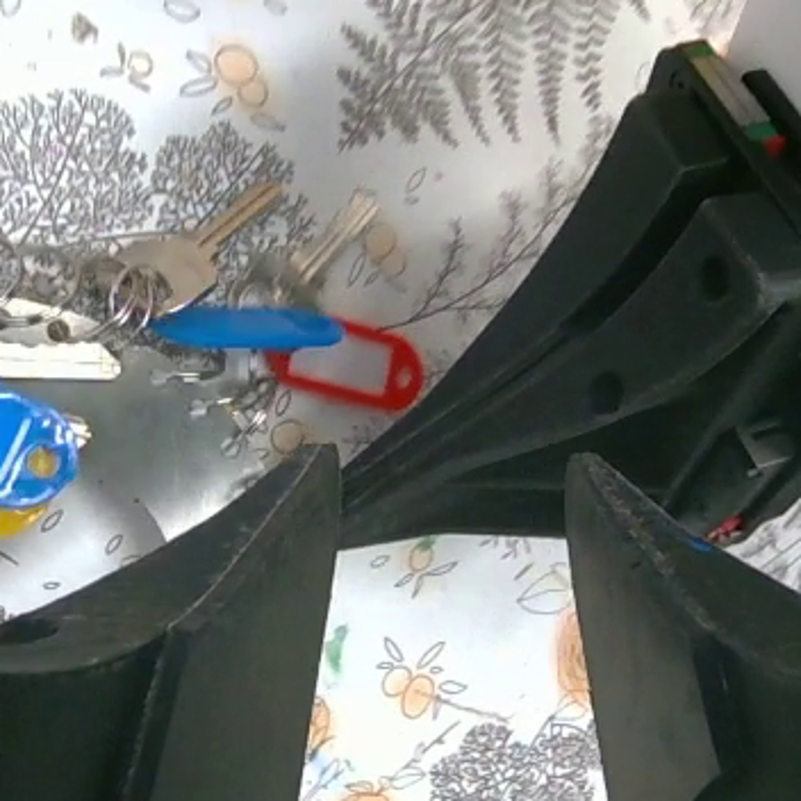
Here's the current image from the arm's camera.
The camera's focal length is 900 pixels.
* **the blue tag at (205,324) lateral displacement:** left by 6 cm
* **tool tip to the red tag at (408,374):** 11 cm
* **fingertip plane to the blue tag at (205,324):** 6 cm
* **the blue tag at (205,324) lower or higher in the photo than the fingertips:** higher
